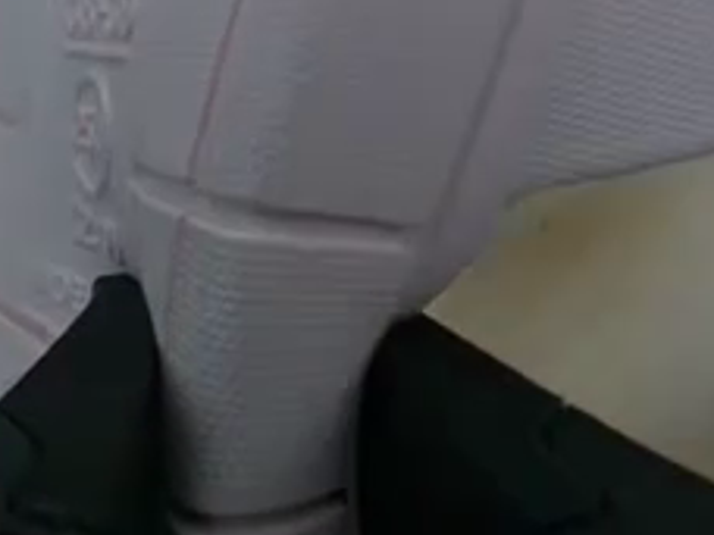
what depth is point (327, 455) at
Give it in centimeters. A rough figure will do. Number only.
9
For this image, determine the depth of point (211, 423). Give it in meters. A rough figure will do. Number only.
0.09
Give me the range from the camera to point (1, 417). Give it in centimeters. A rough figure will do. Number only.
7
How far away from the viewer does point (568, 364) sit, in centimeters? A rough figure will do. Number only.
39
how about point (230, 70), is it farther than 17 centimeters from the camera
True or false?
false
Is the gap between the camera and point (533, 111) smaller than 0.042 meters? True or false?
false
